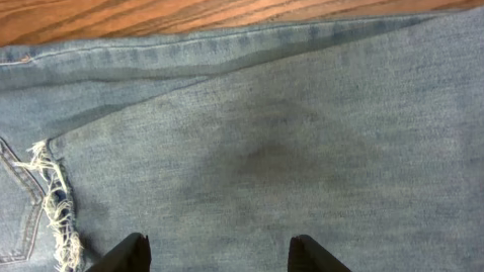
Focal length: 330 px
The lateral move that lines the hand up with the jeans at (226,141) is 0.5 cm to the right.
Ignoring sideways offset, the jeans at (226,141) are ahead of the fingertips along the approach axis by 14.4 cm.
